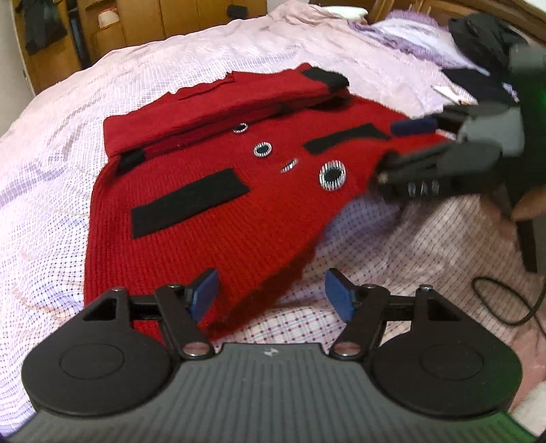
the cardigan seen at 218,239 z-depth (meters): 0.206
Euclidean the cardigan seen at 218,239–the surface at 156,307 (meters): 0.118
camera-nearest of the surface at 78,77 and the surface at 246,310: surface at 246,310
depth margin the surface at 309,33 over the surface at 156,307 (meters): 0.683
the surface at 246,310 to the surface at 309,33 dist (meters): 0.970
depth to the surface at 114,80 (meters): 0.624
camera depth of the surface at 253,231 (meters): 0.203
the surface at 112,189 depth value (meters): 0.253
